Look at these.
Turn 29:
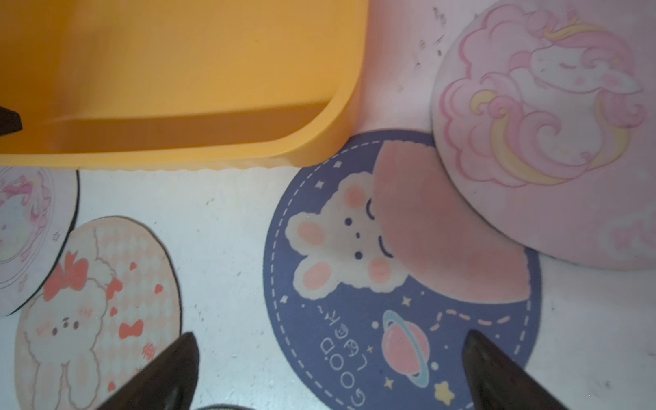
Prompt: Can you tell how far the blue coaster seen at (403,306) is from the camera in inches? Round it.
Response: About 7 inches

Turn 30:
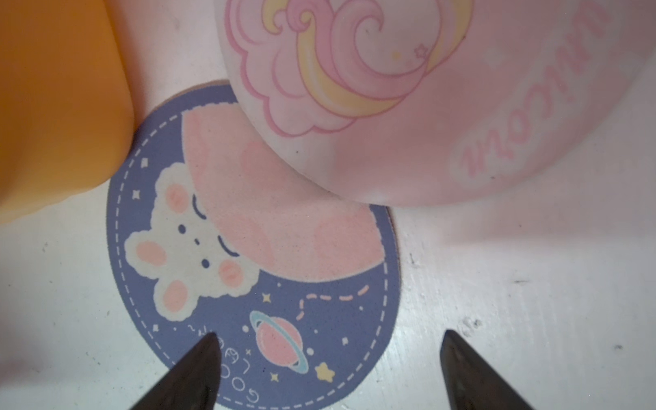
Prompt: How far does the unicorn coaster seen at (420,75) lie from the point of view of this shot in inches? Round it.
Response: About 4 inches

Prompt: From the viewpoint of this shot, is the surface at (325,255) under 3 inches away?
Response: No

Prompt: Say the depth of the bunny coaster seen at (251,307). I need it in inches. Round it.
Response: About 6 inches

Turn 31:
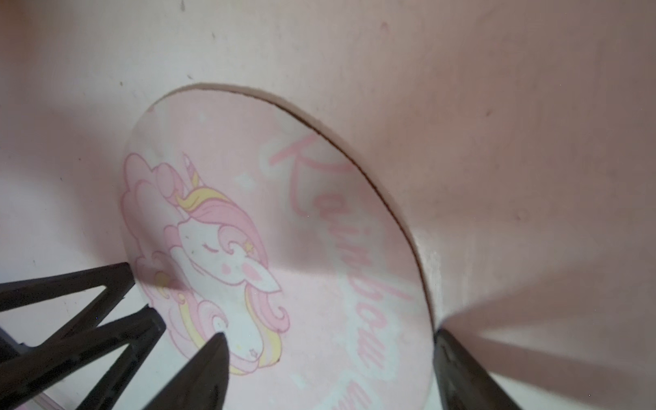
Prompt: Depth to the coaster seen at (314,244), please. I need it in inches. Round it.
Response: About 4 inches

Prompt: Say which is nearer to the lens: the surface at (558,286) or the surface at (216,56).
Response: The surface at (558,286)

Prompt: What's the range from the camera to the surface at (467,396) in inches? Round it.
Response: About 3 inches

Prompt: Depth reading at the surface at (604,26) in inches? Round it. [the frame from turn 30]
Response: About 4 inches

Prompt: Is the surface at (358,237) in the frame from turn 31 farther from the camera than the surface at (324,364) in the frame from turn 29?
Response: No

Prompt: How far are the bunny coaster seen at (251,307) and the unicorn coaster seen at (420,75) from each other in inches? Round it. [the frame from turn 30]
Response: About 6 inches

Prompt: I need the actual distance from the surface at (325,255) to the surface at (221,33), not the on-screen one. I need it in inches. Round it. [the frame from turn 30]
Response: About 4 inches

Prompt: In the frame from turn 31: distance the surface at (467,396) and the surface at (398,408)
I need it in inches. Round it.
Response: About 2 inches

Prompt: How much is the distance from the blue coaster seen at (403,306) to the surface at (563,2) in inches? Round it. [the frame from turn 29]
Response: About 9 inches

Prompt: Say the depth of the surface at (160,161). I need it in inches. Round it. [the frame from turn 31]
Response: About 5 inches

